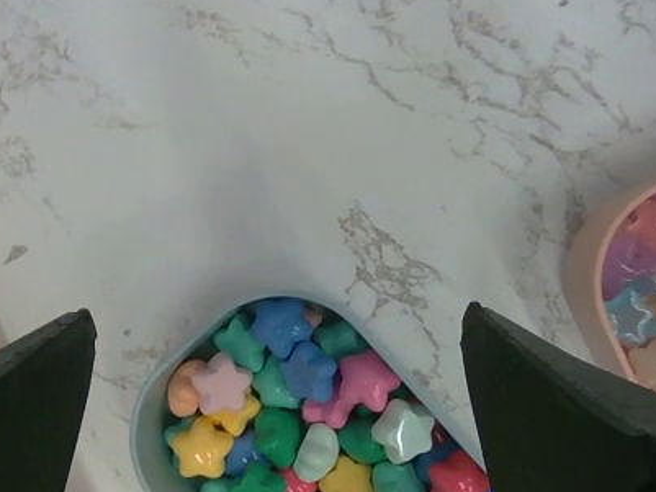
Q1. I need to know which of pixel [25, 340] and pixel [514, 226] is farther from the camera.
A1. pixel [514, 226]

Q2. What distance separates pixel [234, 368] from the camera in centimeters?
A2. 24.5

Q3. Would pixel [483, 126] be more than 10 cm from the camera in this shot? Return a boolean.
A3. True

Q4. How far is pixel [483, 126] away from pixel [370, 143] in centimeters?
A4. 4.7

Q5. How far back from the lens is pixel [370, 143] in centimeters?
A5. 27.4

